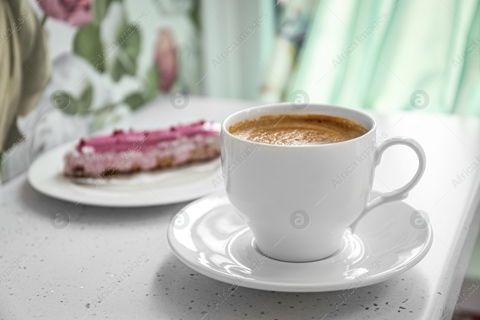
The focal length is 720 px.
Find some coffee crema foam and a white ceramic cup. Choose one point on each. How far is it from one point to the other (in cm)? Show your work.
Coffee crema foam: at (298, 129), depth ≈ 41.9 cm
White ceramic cup: at (306, 183), depth ≈ 37.4 cm
Gap across the image ≈ 3.0 cm
Depth gap = 41.9 − 37.4 = 4.5 cm
Distance = √(gap across the image² + depth gap²) = √(3.0² + 4.5²) = 5.4 cm
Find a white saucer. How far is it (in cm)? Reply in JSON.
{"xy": [337, 272], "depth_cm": 37.8}
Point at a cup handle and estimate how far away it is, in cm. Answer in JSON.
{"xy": [400, 190], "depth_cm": 40.1}
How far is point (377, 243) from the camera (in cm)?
40.7
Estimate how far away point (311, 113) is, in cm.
43.0
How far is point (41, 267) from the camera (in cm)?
41.8
